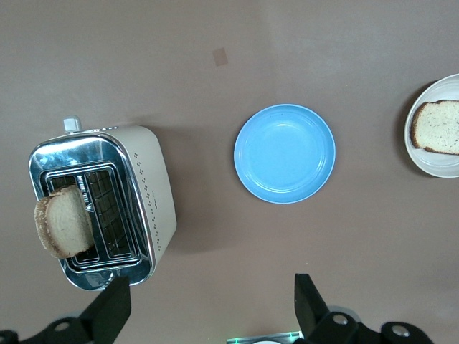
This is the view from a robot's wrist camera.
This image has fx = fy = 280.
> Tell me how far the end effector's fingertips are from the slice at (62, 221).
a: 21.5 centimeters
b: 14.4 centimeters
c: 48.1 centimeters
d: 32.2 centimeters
d
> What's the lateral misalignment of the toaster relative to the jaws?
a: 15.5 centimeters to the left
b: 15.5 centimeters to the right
a
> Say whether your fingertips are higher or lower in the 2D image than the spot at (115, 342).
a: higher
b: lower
a
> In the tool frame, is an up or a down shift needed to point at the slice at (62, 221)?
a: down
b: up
a
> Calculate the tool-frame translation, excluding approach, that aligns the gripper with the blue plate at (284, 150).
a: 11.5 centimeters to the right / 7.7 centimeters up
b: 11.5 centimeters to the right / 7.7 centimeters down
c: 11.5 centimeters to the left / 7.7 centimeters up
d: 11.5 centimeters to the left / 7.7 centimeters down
a
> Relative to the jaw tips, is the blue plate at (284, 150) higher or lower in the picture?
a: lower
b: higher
b
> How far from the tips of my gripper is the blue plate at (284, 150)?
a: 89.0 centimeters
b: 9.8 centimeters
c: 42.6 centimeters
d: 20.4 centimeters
c
